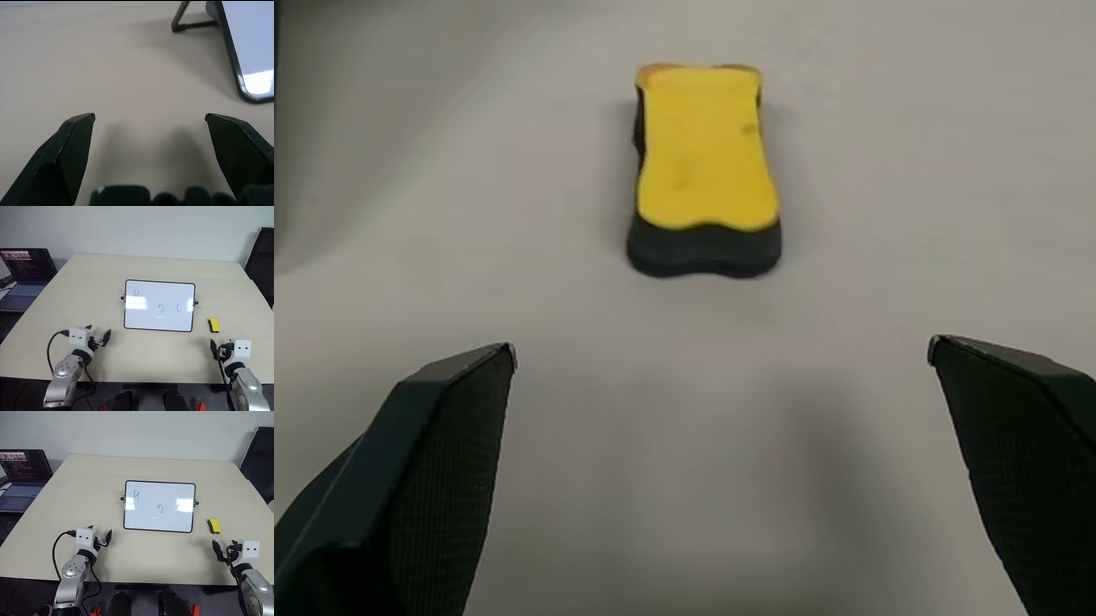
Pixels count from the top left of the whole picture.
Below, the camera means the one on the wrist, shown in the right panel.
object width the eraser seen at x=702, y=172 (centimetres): 3.3
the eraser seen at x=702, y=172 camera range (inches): 6.6
